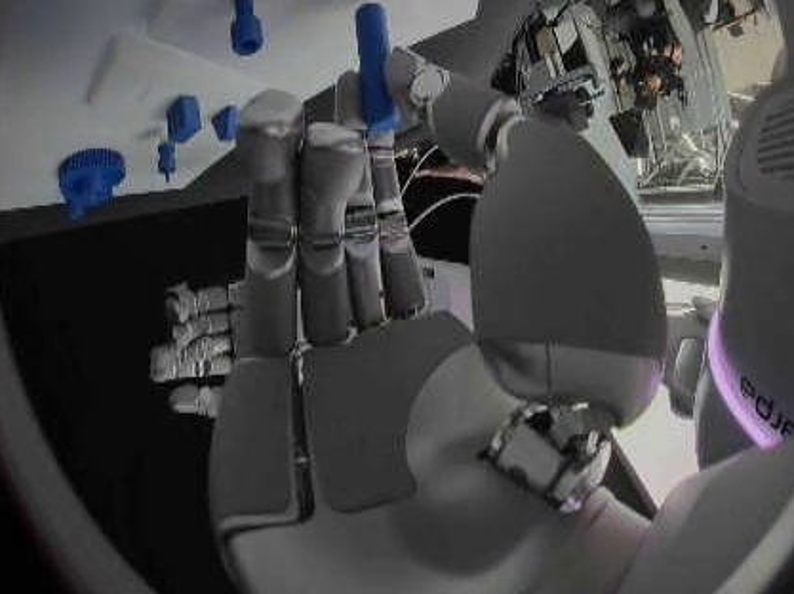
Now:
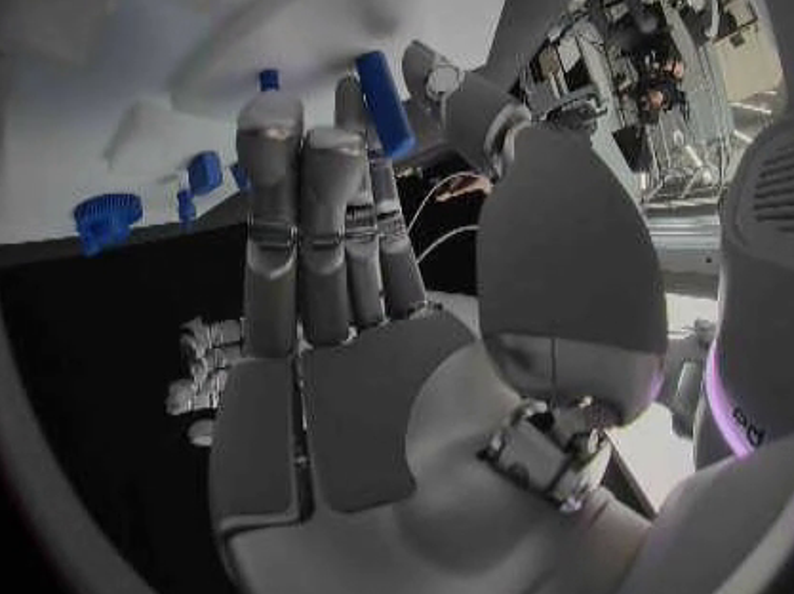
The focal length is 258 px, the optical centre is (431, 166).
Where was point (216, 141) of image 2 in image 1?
[195, 83]
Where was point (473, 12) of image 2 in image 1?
out of view
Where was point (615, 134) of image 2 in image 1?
[612, 118]
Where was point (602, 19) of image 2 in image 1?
[600, 3]
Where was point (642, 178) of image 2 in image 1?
[639, 162]
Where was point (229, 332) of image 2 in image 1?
[216, 299]
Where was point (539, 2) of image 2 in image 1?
out of view
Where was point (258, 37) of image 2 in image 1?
out of view
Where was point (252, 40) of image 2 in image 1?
out of view
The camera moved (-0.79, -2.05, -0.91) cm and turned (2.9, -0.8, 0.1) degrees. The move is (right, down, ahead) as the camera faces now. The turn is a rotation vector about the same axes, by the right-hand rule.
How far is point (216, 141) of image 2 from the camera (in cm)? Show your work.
Same point in image 1: (195, 83)
Lens distortion: too large to triangulate
Depth ~ 12.2 cm
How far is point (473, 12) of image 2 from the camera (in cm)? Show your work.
Same point in image 1: out of view, so can't triangulate
Depth ~ 13.8 cm
